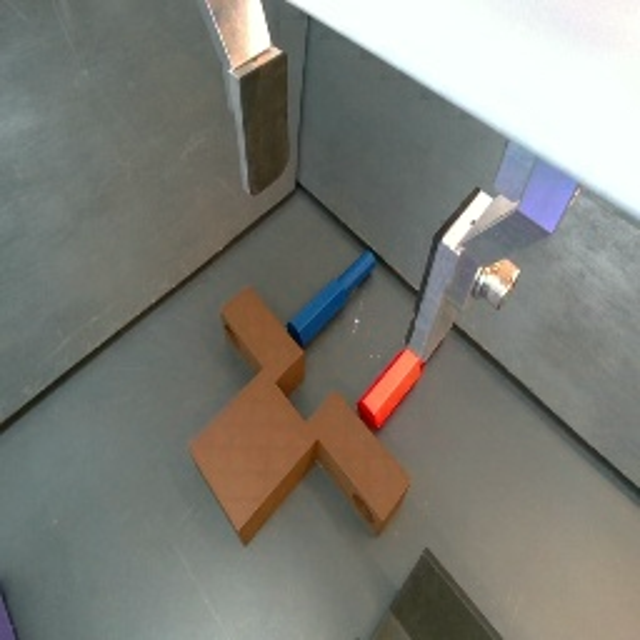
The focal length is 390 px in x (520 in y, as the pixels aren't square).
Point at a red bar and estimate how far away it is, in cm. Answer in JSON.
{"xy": [393, 391], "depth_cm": 30.5}
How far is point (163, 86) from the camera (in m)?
0.354
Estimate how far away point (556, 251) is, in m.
0.310
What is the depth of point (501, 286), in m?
0.114
